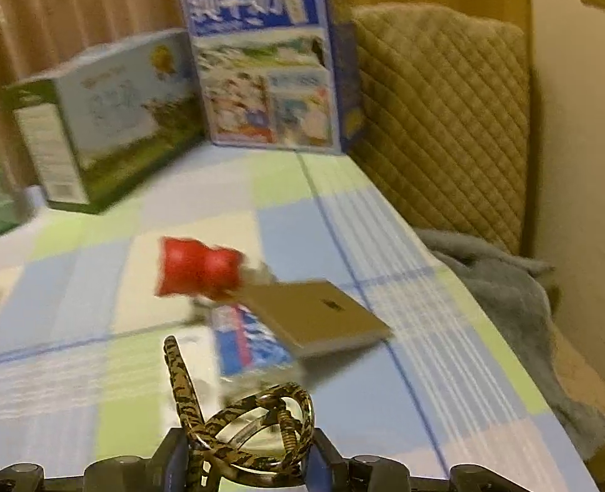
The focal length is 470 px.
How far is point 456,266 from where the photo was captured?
80.1cm

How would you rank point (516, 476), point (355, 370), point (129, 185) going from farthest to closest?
point (129, 185) > point (355, 370) > point (516, 476)

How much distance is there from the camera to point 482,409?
0.29m

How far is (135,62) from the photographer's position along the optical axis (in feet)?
1.99

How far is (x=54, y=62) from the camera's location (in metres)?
1.36

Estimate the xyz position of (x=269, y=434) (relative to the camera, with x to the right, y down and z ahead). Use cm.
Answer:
(-1.0, 5.7, 13.4)

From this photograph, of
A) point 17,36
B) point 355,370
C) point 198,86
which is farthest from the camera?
point 17,36

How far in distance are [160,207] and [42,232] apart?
0.17 meters

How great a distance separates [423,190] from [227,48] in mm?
421

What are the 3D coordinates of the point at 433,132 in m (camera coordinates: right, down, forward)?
(0.232, -0.204, 0.790)

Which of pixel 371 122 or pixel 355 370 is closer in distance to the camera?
pixel 355 370

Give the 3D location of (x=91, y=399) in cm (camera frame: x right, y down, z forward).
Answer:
(-16.3, 11.6, 32.2)

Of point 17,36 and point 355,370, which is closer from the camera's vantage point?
point 355,370

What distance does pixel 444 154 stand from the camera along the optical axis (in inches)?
31.94

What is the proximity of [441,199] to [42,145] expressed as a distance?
673 millimetres

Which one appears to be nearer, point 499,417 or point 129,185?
point 499,417

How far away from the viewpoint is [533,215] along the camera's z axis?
37.72 inches

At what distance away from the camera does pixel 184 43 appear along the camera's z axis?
692 mm

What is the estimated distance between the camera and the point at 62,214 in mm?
612

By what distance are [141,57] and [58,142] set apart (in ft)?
0.58

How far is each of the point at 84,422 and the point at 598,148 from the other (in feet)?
2.88

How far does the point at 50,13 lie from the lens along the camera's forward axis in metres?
1.27

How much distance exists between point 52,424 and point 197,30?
22.63 inches
